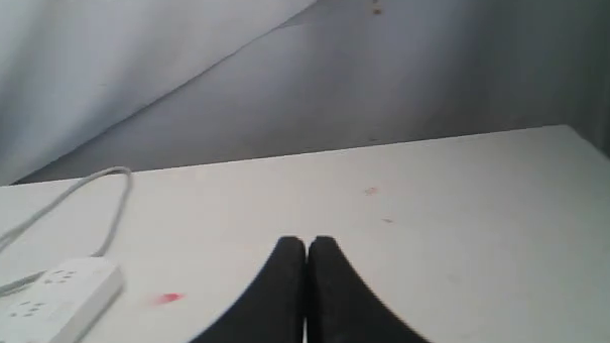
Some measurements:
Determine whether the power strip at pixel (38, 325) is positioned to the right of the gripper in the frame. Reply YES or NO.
NO.
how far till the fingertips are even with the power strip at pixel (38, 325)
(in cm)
23.2cm.
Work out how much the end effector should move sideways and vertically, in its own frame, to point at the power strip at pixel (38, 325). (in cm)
Left by 20.8cm / down by 19.2cm.
